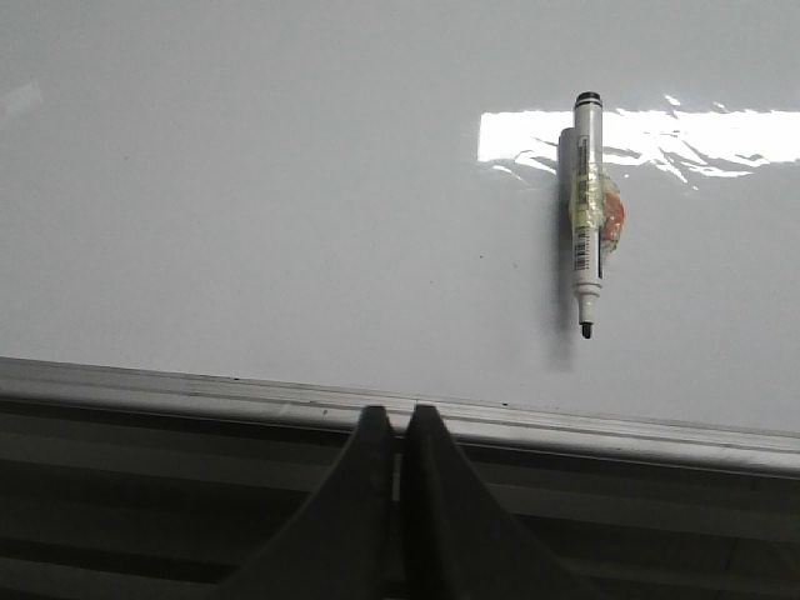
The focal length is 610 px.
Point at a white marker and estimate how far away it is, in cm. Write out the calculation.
Pixel: (588, 181)
Opposite edges: (586, 91), (586, 338)
Apparent size = 338 - 91 = 247 px
Physical size: about 13.5 cm
Depth = focal length * physical size / apparent size = 610 * 13.5 / 247 = 33.3 cm
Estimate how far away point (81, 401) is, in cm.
30.9
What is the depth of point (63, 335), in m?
0.32
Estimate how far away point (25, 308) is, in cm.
32.6
